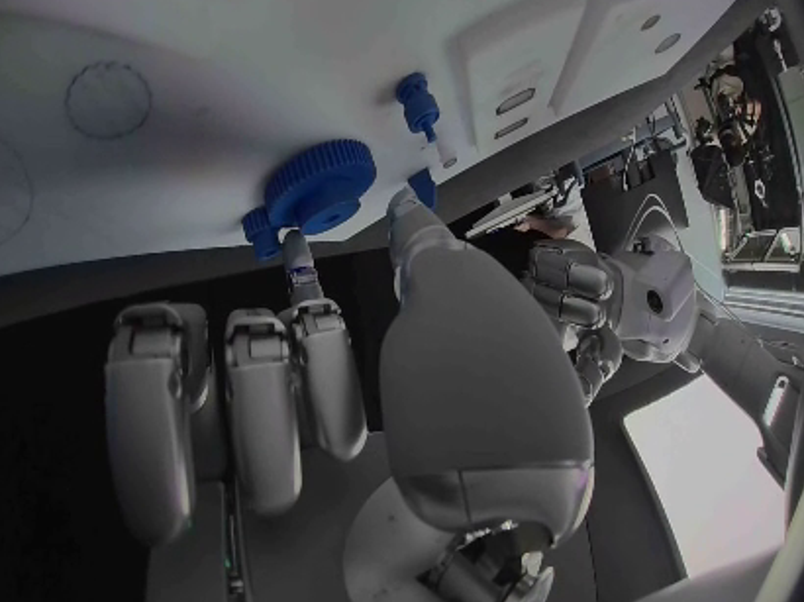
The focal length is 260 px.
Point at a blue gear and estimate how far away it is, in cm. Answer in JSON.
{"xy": [318, 187], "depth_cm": 11.8}
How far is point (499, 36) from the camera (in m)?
0.070
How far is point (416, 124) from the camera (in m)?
0.093
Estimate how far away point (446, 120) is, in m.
0.130
